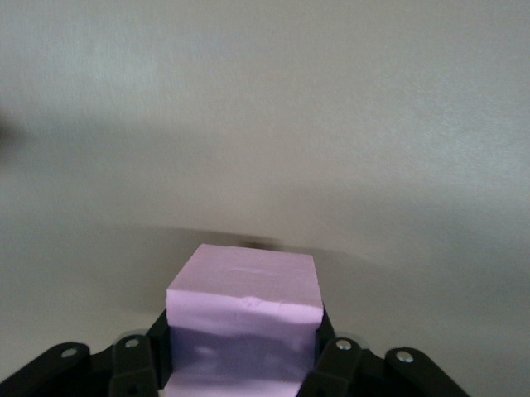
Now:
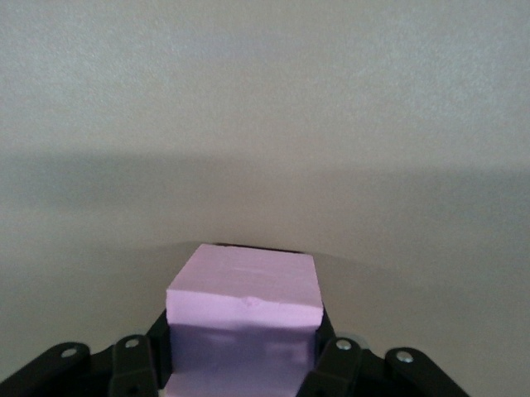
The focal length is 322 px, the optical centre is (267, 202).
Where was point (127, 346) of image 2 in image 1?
on the gripper
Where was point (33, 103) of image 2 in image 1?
hidden
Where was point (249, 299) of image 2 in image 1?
moved
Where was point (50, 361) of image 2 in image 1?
on the gripper
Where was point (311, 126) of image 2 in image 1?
hidden
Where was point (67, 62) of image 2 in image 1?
hidden
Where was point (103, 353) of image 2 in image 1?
on the gripper
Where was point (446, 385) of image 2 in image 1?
on the gripper
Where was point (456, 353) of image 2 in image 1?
out of view
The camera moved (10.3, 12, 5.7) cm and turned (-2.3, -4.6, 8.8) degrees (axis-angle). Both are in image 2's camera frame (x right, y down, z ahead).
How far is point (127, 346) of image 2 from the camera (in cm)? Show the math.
In image 1: it moves with the camera, so can't triangulate
Depth: about 11.1 cm
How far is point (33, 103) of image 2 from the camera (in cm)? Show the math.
In image 1: hidden, so can't triangulate
Depth: about 17.3 cm
